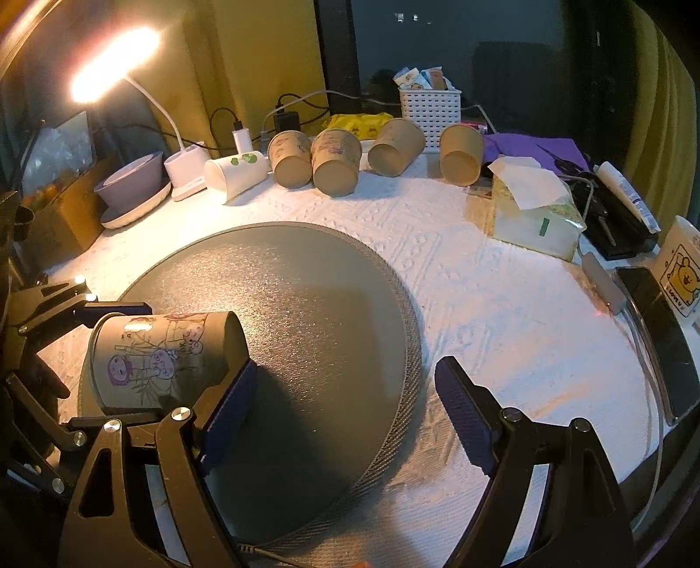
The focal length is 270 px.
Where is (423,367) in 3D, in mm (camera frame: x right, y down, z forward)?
(45, 48, 151)

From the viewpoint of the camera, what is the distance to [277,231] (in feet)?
0.884

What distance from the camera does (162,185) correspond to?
412 mm

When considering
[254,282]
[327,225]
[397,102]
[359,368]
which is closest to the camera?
[359,368]

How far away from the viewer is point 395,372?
0.150 m

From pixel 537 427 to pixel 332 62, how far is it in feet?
1.925

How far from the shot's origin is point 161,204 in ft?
1.310

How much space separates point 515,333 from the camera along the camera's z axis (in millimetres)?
155

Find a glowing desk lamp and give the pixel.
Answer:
[116, 60]

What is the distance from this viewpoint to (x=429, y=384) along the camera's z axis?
143 mm

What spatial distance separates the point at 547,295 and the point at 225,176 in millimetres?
384

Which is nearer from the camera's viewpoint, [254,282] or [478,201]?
[254,282]

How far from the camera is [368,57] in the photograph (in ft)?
1.354

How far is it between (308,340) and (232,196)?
0.897 feet

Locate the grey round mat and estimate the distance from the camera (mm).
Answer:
(332, 279), 208 mm

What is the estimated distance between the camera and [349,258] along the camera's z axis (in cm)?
22.3

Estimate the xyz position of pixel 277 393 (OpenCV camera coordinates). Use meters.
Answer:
(-0.041, 0.062, 0.146)

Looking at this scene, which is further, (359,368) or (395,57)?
(395,57)

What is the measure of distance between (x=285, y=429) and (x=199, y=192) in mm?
434
